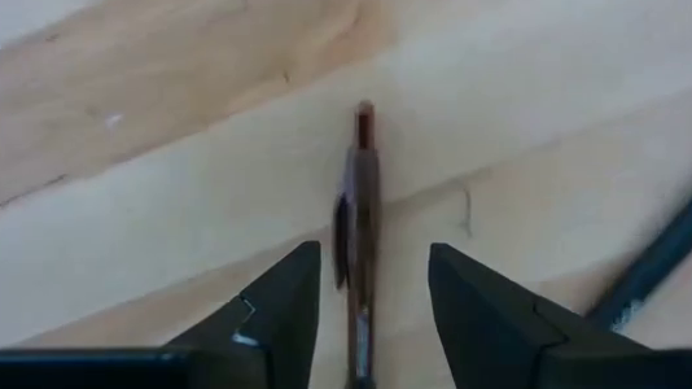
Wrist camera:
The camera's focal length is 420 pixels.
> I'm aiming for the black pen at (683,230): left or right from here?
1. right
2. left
1
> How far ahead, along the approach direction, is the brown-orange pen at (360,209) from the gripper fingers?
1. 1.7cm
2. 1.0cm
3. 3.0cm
3
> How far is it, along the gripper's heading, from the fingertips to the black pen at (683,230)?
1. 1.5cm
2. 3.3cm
2
